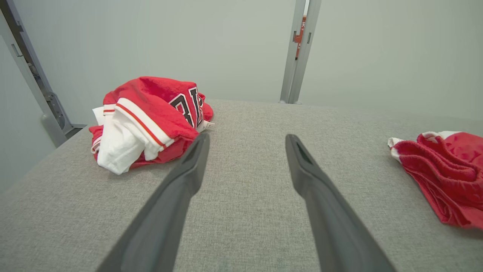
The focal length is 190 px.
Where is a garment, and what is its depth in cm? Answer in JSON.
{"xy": [156, 112], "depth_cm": 21.6}
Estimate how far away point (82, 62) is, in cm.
68.5
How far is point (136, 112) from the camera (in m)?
0.22
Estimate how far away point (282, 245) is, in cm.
17.5
